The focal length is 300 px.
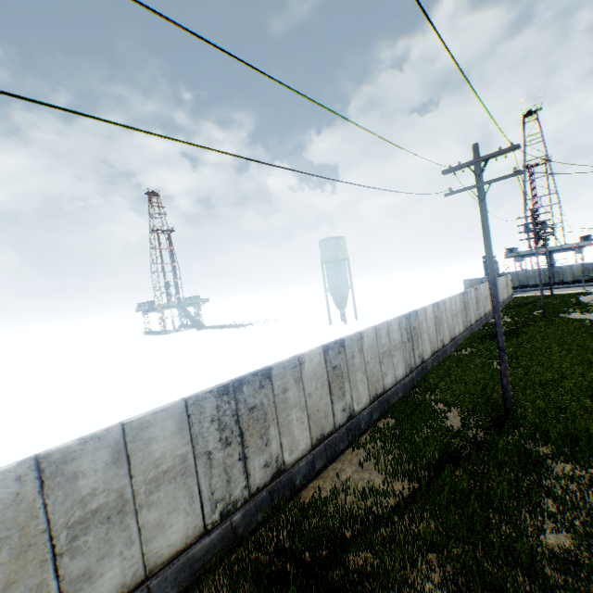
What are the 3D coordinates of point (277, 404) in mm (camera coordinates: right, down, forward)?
(-530, 3009, 8266)

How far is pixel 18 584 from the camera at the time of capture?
14.2ft

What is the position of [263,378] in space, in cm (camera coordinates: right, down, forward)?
(-89, 221, 799)

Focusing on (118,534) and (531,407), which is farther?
(531,407)

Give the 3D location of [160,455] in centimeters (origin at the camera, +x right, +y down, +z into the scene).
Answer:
(-270, 317, 591)

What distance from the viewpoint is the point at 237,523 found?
22.9 feet

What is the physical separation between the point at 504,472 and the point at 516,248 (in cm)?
7417

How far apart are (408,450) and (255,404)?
5400 millimetres

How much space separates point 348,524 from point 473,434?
18.4ft

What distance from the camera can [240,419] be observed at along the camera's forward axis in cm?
734

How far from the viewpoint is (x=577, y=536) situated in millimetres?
5988

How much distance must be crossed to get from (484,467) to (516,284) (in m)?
59.6

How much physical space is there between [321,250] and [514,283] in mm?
38911

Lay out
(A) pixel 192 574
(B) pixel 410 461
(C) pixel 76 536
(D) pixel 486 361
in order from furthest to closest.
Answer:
(D) pixel 486 361 > (B) pixel 410 461 > (A) pixel 192 574 > (C) pixel 76 536

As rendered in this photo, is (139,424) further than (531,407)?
No

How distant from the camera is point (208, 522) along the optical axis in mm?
6508

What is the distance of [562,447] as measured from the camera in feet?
28.0

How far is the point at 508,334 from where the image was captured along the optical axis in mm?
21828

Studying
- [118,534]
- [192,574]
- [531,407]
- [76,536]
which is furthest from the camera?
[531,407]

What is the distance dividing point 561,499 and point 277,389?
7271mm

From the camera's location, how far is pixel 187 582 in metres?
6.02

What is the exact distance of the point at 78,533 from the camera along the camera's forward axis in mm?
4867

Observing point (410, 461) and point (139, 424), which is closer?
point (139, 424)
